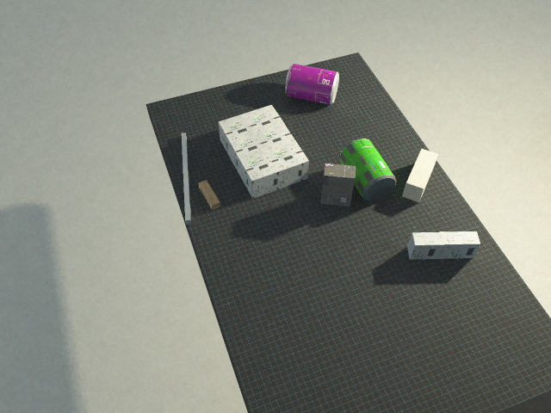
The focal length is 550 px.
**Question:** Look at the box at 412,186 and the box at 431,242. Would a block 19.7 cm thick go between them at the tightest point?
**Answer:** No.

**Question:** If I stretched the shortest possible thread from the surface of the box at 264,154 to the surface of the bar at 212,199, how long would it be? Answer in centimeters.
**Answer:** 6.5 cm.

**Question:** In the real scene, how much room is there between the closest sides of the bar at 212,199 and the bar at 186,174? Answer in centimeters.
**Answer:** 1.9 cm.

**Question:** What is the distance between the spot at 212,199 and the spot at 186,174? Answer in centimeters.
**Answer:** 8.6 cm.

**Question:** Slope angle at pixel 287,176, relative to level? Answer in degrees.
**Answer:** 90 deg.

